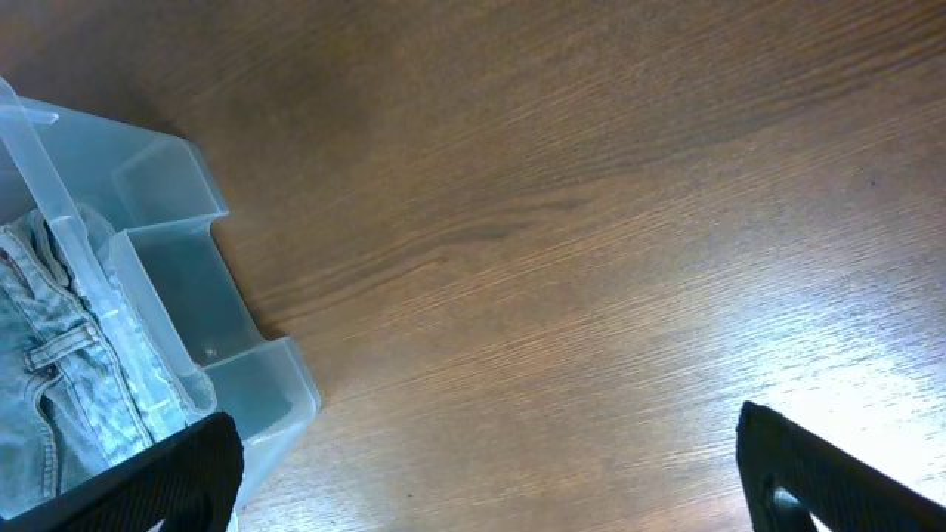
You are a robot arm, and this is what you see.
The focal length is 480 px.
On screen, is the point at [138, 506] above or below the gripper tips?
Below
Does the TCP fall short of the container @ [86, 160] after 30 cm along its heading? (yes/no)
No
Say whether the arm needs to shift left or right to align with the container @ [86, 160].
left
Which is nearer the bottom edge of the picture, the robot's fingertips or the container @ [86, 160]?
The robot's fingertips
